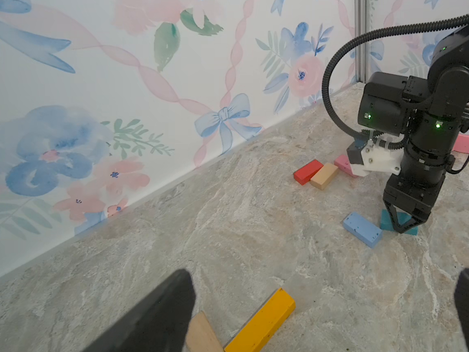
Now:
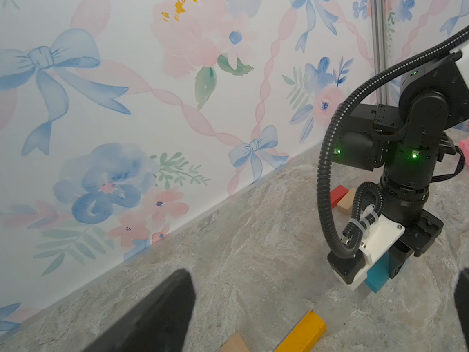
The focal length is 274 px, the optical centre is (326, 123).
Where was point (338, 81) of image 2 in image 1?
[316, 50]
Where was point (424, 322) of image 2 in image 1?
[394, 298]
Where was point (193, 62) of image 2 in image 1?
[151, 16]
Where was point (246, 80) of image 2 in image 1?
[214, 41]
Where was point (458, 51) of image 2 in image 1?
moved
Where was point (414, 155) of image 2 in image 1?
moved
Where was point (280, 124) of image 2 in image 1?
[253, 93]
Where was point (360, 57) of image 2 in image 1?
[340, 25]
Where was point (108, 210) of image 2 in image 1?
[53, 181]
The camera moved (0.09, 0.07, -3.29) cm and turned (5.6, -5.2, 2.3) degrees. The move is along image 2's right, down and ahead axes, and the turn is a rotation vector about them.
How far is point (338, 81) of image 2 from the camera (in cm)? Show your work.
Same point in image 1: (316, 50)
Lens distortion: small
Corrected for the turn = (316, 50) rotated by (-5.6, 5.2, -2.3) degrees = (339, 78)
Shift in y = 78 - 81 = -3 px, too small to triangulate
Estimated depth ~ 87.9 cm
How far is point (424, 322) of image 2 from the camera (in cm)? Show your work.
Same point in image 1: (394, 298)
Lens distortion: small, but non-square pixels can throw off triangulation
Estimated depth ~ 36.9 cm
